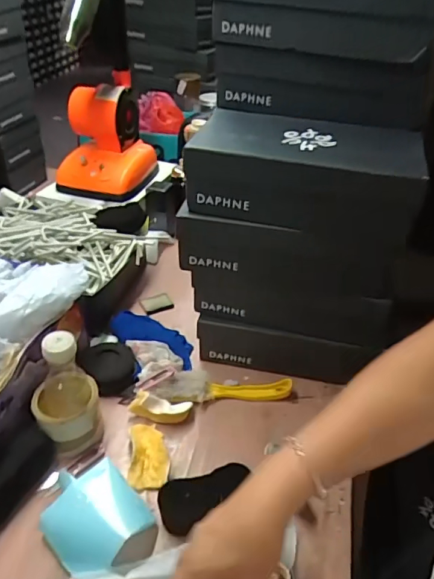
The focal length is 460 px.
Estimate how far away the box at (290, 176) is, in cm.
65.0
